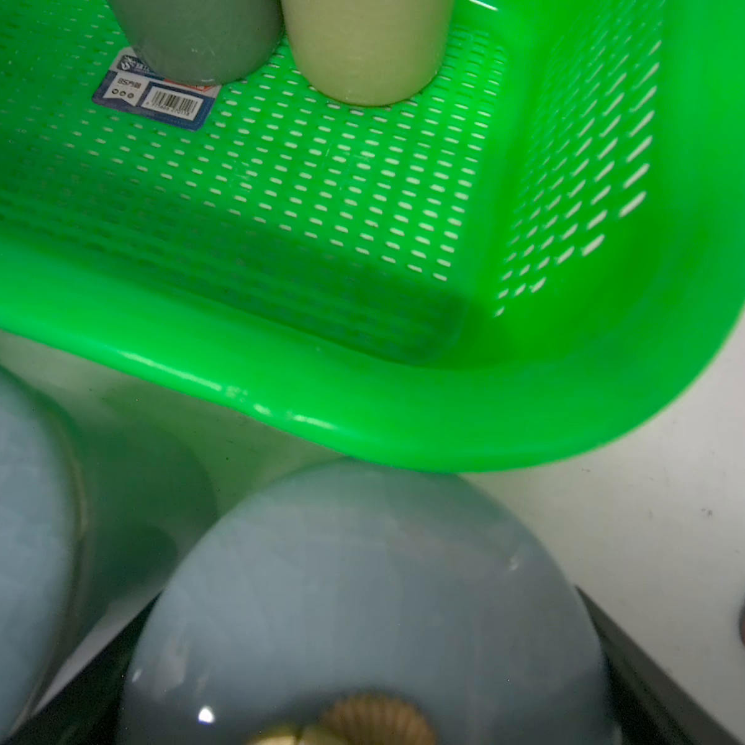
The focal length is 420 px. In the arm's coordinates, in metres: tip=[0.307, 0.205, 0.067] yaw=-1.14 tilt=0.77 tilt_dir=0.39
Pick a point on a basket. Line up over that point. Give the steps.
Basket: pixel (454, 277)
Spot straight below the gripper: (368, 607)
Gap right in the picture ≈ 0.038 m
Gap up in the picture ≈ 0.109 m
Picture right, in the arm's axes = (cos(yaw), sin(yaw)) = (cos(-1.14), sin(-1.14)) = (0.418, -0.909)
Picture up, in the arm's axes = (-sin(yaw), cos(yaw)) = (0.909, 0.418)
Move = gap right × picture right + gap up × picture up = 0.038 × (0.418, -0.909) + 0.109 × (0.909, 0.418) = (0.115, 0.011) m
Goal = tip + move = (0.307, 0.205) + (0.115, 0.011) = (0.422, 0.216) m
Length of the move = √(0.115² + 0.011²) = 0.116 m
Lined up before the move (within 0.02 m)? 0.116 ≥ 0.02, so no
